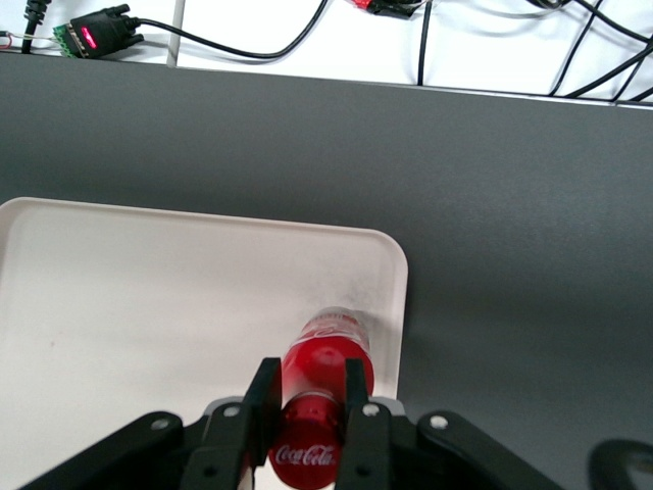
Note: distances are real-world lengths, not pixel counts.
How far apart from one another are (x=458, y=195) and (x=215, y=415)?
0.290 metres

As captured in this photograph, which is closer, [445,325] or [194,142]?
[445,325]

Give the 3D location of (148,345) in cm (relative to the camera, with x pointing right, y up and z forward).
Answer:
(-16.1, -8.8, 34.5)

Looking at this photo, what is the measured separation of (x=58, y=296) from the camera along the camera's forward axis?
353mm

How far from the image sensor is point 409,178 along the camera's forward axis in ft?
1.133

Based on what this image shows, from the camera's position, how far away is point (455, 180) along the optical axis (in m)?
0.343

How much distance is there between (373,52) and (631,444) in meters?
0.402

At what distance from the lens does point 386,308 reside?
337 mm

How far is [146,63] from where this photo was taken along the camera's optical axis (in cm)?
36.7

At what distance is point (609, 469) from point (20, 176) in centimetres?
57.4

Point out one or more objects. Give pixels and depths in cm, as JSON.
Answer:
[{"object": "tray", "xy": [153, 296], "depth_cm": 34.9}, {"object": "bottle", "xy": [327, 368], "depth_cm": 17.1}]

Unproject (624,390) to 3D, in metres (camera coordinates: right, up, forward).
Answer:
(0.243, -0.120, 0.322)

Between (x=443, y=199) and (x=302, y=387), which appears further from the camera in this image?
(x=443, y=199)

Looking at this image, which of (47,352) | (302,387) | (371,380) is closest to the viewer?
(302,387)

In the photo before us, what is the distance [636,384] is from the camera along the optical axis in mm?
322

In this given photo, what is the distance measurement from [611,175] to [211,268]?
0.358 meters

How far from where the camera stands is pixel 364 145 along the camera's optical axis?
349 mm

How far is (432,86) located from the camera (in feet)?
1.178
